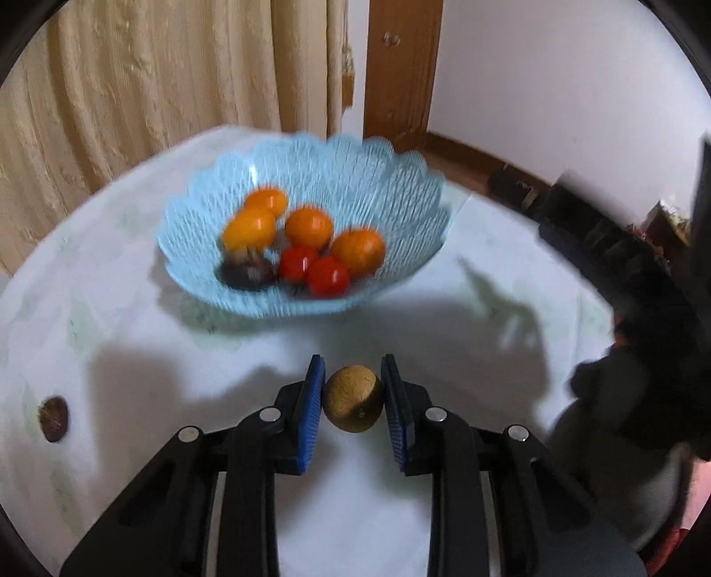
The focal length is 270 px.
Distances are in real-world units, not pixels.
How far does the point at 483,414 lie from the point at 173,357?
0.206 metres

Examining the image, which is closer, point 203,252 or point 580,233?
point 580,233

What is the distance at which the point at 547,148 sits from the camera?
60.66 inches

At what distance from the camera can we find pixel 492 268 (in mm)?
216

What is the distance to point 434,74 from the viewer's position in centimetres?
163.4

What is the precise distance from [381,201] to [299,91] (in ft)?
2.481

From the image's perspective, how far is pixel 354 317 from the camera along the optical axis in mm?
182

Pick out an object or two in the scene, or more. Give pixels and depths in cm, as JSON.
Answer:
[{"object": "blue basket", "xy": [410, 268], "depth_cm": 15.0}, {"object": "brown fruit", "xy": [353, 398], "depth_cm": 9.7}, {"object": "table", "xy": [133, 355], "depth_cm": 15.3}]

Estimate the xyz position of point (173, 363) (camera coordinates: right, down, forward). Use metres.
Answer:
(-0.122, 0.048, 0.154)

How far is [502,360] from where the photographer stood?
16.3 centimetres

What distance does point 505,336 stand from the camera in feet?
0.571

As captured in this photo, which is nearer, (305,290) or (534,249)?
(305,290)

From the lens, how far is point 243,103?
0.618 meters

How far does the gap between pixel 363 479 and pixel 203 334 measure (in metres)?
0.139

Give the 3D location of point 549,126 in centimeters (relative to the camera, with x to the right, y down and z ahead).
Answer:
(152.4, -128.5, 139.5)

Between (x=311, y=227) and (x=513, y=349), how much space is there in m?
0.169

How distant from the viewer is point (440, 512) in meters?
0.042

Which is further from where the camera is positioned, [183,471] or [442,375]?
[442,375]
